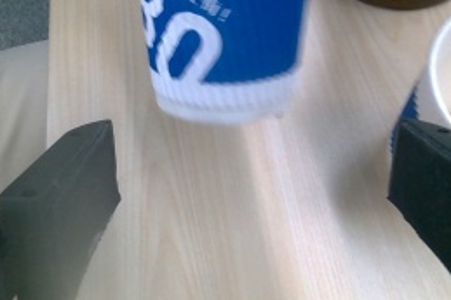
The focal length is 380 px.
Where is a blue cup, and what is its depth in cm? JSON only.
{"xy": [227, 6], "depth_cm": 11.7}
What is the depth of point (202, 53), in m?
0.126
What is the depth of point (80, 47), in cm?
27.3
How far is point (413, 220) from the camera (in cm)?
8.9
